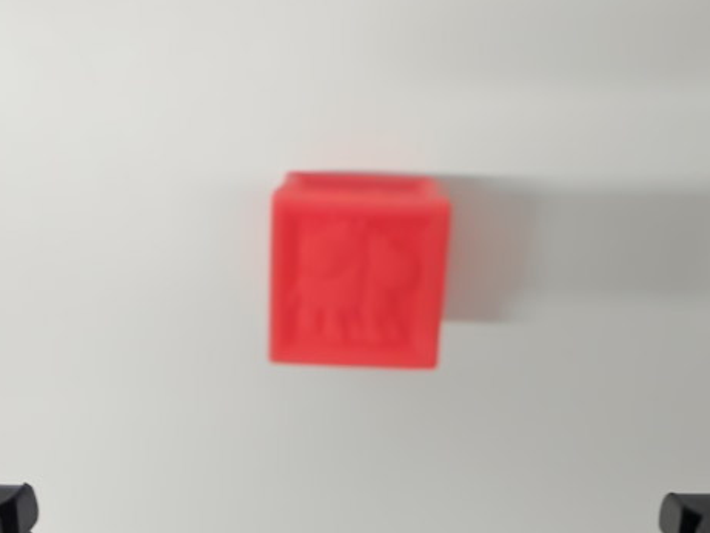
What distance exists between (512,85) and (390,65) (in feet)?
0.14

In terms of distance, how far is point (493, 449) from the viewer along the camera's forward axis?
0.30 m

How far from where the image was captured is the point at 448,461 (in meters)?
0.30

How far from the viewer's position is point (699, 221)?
0.28 meters

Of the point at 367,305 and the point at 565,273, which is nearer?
the point at 367,305

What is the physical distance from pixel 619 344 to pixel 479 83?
0.361 ft

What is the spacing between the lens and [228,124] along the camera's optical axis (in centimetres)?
27.5

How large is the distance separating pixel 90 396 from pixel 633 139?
222mm

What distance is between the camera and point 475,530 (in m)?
0.31

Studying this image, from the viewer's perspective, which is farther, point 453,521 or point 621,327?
point 453,521

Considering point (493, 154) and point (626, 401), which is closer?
point (493, 154)

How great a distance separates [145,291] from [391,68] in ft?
0.39

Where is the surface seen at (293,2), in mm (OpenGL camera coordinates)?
(-20, 88, -265)

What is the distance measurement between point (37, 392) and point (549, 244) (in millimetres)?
201

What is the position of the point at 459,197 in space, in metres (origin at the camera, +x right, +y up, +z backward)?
(0.037, 0.024, -0.280)

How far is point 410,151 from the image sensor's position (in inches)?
10.87

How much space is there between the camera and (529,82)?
10.63 inches

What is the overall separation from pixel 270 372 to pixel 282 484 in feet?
0.16

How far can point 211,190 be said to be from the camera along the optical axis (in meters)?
0.28

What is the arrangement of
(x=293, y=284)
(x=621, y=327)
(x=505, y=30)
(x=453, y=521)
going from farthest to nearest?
(x=453, y=521) > (x=621, y=327) > (x=505, y=30) > (x=293, y=284)

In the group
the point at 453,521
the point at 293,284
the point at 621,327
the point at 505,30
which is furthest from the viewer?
the point at 453,521

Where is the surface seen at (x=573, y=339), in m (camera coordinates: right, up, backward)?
(0.082, -0.028, -0.291)

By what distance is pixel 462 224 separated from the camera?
282 mm
